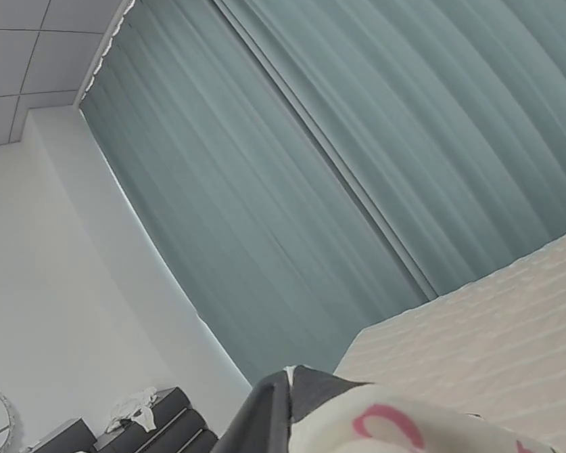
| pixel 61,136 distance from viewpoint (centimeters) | 245 |
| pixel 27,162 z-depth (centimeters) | 251 |
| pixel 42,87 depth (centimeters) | 221 |
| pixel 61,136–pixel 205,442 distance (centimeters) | 250 |
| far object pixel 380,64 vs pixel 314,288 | pixel 314,288 |
